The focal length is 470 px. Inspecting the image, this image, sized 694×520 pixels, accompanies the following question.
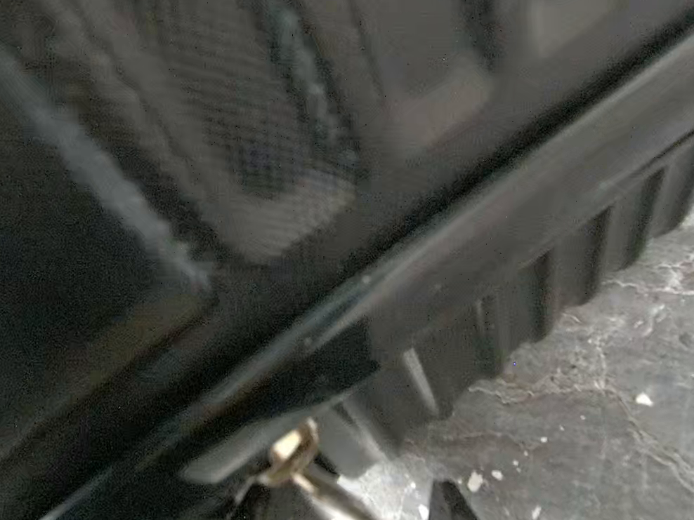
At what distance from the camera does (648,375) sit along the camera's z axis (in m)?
0.153

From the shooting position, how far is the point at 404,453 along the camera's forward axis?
166mm

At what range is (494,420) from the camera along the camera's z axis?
0.162m

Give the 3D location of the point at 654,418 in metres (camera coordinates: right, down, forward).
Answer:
(0.095, 0.045, 0.146)

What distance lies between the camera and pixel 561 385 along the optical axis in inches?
6.31

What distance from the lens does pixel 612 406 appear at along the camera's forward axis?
0.152 m

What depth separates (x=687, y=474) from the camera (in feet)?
0.448

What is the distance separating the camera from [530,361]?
6.59 inches

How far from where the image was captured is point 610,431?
14.9 centimetres

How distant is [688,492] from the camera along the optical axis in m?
0.135
